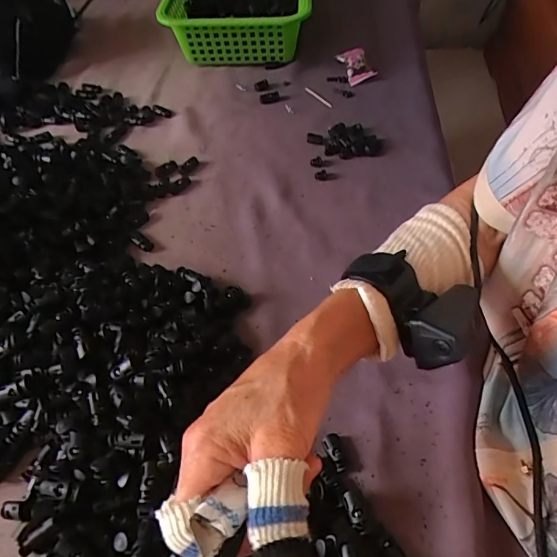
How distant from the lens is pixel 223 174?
52.2cm

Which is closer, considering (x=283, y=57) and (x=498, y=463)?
(x=498, y=463)

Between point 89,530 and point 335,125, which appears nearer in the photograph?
point 89,530

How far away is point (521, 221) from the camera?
284 millimetres

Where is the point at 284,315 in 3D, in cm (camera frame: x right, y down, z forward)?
(0.7, 3.4, 39.8)

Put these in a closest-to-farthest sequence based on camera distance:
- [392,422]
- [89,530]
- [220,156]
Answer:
[89,530], [392,422], [220,156]

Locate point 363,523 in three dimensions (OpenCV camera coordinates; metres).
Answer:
(0.057, 0.162, 0.280)

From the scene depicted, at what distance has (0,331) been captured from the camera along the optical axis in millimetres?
346

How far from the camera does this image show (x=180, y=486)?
0.205 m

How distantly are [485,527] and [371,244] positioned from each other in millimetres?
263

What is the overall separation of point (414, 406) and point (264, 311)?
0.155 metres

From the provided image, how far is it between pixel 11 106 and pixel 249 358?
0.525 metres

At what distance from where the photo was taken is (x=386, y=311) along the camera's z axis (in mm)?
271

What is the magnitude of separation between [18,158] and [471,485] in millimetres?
543

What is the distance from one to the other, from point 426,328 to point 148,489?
21.3cm

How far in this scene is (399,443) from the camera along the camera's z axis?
32.5 cm

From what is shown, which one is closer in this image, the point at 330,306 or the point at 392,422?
the point at 330,306

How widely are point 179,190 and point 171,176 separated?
2.3 centimetres

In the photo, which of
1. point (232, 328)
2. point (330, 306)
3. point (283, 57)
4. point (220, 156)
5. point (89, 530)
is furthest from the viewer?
point (283, 57)

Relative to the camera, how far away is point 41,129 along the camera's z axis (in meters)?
0.586

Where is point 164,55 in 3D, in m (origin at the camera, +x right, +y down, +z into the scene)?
(-0.174, -0.342, 0.661)

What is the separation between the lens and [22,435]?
0.333 metres

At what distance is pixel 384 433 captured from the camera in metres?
0.330
